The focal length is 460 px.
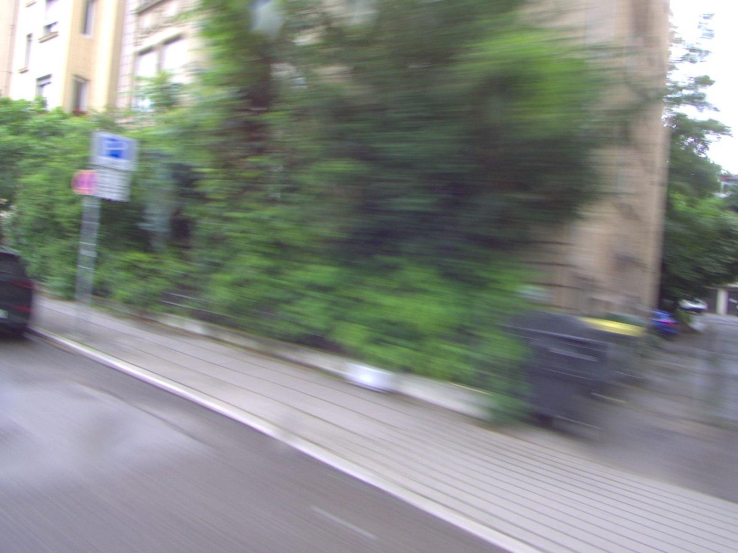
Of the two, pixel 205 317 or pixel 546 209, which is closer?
pixel 546 209

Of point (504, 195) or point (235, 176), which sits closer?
point (504, 195)

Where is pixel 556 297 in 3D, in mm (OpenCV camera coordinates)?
(3514, 373, 8480)

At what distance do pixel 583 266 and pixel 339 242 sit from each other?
546 centimetres

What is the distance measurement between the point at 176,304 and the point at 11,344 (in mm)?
3565

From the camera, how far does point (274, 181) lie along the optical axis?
356 inches

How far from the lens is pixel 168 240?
10.6m

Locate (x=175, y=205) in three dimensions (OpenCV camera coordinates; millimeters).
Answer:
(-3975, -1396, 9467)

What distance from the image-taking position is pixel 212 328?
8.97 m

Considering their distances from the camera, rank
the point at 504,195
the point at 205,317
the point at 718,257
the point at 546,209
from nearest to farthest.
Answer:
the point at 504,195 → the point at 546,209 → the point at 205,317 → the point at 718,257

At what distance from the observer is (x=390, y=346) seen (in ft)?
22.0

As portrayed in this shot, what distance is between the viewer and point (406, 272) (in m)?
6.64

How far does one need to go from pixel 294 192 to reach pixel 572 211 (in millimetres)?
5200

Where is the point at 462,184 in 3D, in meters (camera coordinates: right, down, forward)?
(1.14, -1.08, 5.54)

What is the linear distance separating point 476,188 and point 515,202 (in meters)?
0.65

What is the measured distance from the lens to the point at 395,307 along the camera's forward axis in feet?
20.3

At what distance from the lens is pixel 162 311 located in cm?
1011

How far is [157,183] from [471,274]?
23.6 ft

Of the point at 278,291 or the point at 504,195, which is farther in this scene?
the point at 278,291

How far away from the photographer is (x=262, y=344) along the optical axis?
315 inches

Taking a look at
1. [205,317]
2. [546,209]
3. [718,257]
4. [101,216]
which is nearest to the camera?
[546,209]

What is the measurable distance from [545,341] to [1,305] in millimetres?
7764

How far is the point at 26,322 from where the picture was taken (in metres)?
7.15
